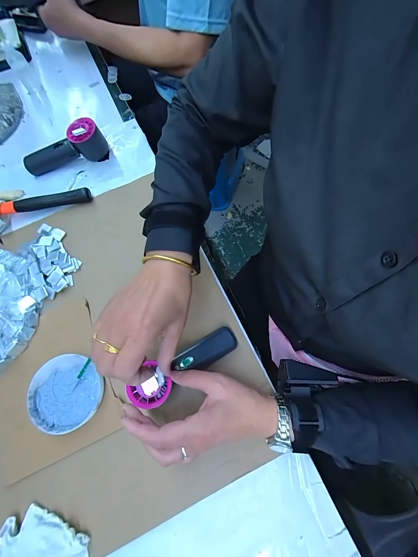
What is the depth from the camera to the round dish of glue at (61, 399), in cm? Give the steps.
Edge pixels: (65, 354), (65, 434)
True span across the line of sight ≈ 11.5 cm
Span in pixels = 434 - 354 = 80 px
Focal length ≈ 240 px
Distance = focal length · true span / span in pixels = 240 · 11.5 / 80 = 34.5 cm
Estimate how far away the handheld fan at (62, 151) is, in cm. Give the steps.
Edge pixels: (23, 161), (107, 142)
True span across the line of sight ≈ 16.6 cm
Span in pixels = √((107 - 23)² + (161 - 142)²) = 86 px
Distance = focal length · true span / span in pixels = 240 · 16.6 / 86 = 46.3 cm
